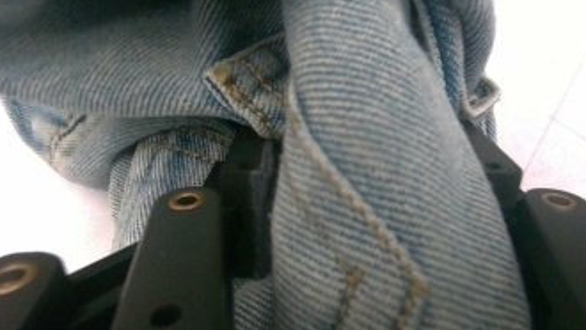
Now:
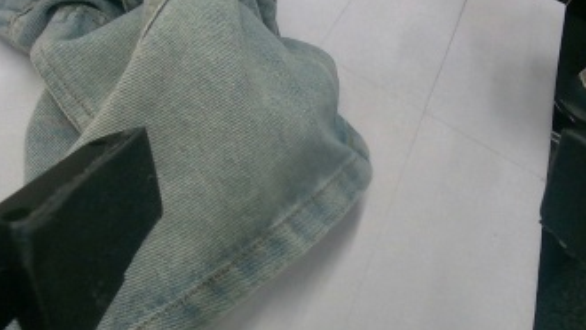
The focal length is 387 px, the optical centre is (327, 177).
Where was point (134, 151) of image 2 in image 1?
on the gripper
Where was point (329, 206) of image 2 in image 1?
out of view
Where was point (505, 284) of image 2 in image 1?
out of view
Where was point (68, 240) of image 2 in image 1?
on the gripper
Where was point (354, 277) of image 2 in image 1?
out of view
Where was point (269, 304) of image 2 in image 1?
out of view
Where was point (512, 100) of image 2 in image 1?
out of view
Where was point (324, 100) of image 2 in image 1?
out of view
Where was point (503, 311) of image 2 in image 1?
out of view
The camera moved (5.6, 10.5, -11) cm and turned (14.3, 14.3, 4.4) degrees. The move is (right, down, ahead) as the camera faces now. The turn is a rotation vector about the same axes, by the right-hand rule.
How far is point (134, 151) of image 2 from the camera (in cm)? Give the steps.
In image 1: it moves with the camera, so can't triangulate
Estimated depth: about 7.5 cm
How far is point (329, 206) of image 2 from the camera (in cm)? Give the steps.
In image 1: out of view, so can't triangulate
Estimated depth: about 17.8 cm
